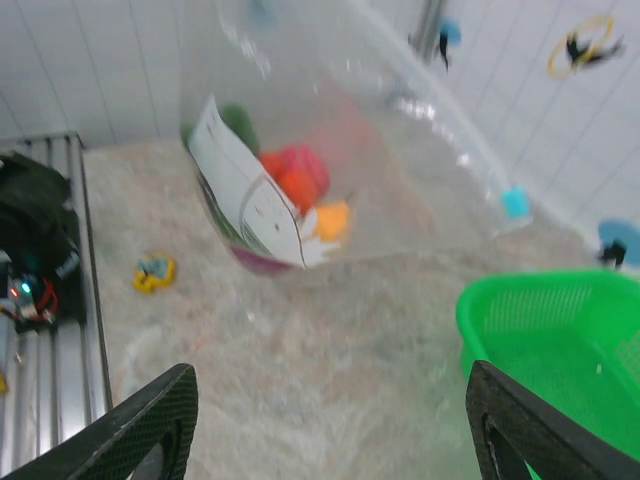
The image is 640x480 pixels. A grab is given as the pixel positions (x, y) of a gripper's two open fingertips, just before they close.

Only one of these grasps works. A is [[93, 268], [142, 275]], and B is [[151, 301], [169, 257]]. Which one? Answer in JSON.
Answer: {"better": "B", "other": "finger_hits_object"}

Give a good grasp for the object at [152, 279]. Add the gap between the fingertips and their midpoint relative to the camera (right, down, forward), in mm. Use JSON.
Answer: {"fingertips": [[124, 286], [183, 268]], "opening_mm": 73, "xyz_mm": [-219, 48, 505]}

